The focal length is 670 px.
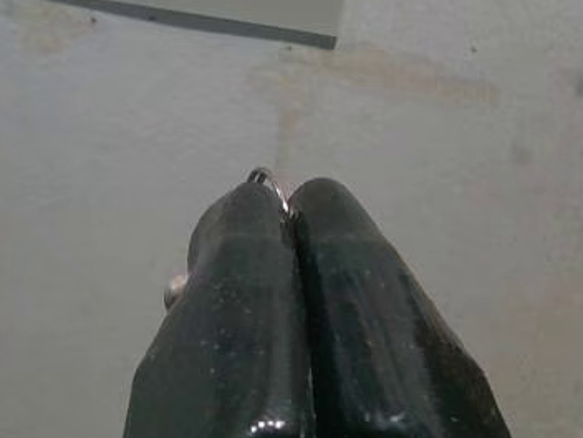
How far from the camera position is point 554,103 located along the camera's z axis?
1.566 ft

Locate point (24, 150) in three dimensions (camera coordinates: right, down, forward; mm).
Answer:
(-240, -61, 577)

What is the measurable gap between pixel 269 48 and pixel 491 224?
21.1cm

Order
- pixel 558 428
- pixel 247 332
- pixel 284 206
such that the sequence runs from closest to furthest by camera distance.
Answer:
pixel 247 332 → pixel 284 206 → pixel 558 428

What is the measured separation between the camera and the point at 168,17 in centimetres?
50.1

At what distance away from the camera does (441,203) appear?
51.9 centimetres

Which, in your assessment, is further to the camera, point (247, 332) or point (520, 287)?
point (520, 287)

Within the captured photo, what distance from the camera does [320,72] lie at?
0.497 m

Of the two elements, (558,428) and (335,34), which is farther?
(558,428)

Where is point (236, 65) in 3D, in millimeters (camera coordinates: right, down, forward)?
(-43, -118, 507)

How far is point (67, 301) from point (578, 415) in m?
0.451

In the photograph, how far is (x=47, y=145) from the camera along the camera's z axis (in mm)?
570

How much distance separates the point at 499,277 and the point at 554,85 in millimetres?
150

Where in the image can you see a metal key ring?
[262,178]

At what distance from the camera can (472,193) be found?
1.679ft

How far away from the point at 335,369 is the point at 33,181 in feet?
1.895

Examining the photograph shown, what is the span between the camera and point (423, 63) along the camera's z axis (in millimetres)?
482

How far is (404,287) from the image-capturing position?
0.071 metres
